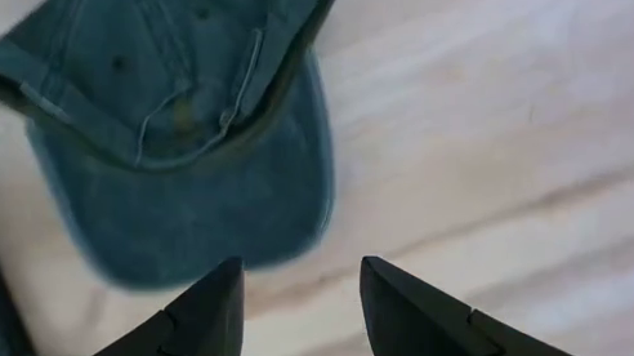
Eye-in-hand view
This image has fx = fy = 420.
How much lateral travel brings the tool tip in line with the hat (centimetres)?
Probably 8.2 cm to the left.
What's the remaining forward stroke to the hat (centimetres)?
Around 19.0 cm to go.
